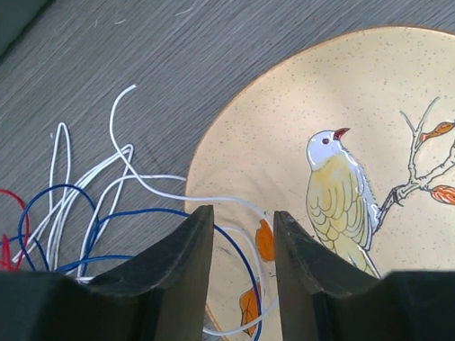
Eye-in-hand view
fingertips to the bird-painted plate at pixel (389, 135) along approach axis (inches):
2.2
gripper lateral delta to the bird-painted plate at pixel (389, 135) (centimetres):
right 7.7
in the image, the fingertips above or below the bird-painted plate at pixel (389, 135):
below
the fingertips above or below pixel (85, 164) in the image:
below
